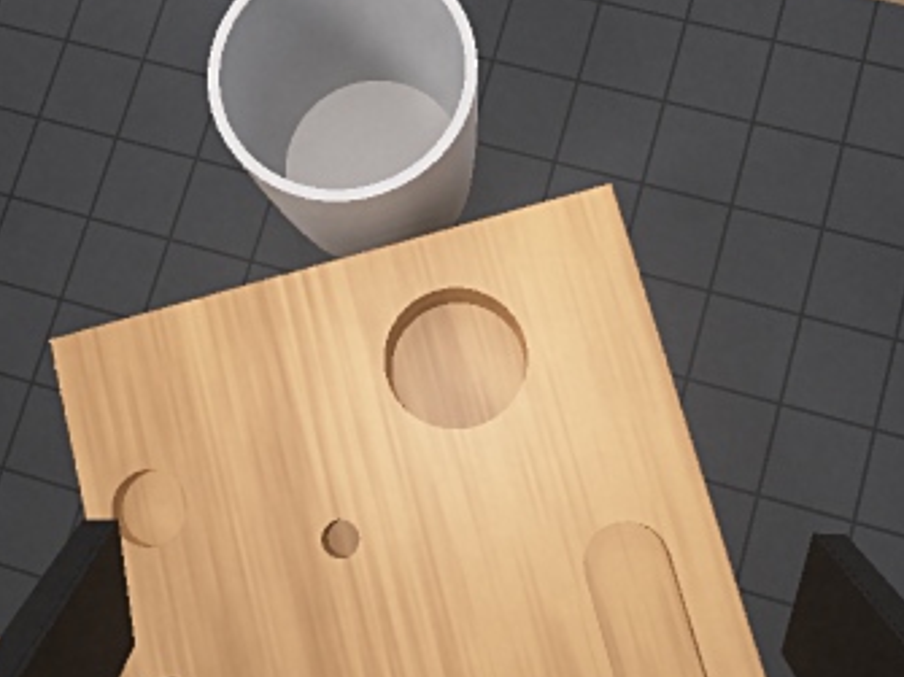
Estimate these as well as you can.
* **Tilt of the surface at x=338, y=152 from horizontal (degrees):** 0
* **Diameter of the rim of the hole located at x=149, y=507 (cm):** 2.3
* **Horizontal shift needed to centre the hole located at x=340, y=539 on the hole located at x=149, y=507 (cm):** 5.7
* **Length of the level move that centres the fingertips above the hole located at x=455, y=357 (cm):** 5.3
